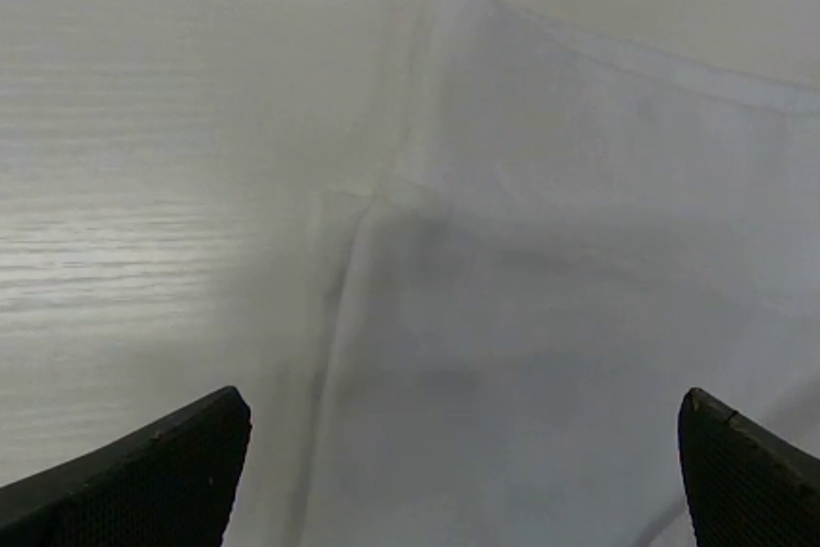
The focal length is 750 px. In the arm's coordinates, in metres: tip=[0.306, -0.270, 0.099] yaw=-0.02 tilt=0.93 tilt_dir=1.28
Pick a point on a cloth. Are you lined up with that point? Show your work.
Cloth: at (608, 228)
Spot straight below the gripper: (376, 369)
Offset right in the picture ~ 0.078 m
Offset up in the picture ~ 0.046 m
Picture right, in the arm's axes = (cos(yaw), sin(yaw)) = (cos(-0.02), sin(-0.02)) = (1.000, -0.020)
Picture up, in the arm's axes = (-sin(yaw), cos(yaw)) = (0.020, 1.000)
Move = offset right * picture right + offset up * picture up = 0.078 * (1.000, -0.020) + 0.046 * (0.020, 1.000) = (0.079, 0.044) m
Target = tip + move = (0.306, -0.270) + (0.079, 0.044) = (0.385, -0.226) m
Distance to move = sqrt(0.079**2 + 0.044**2) = 0.090 m
Lined up (within 0.02 m)? 0.090 >= 0.02, so no
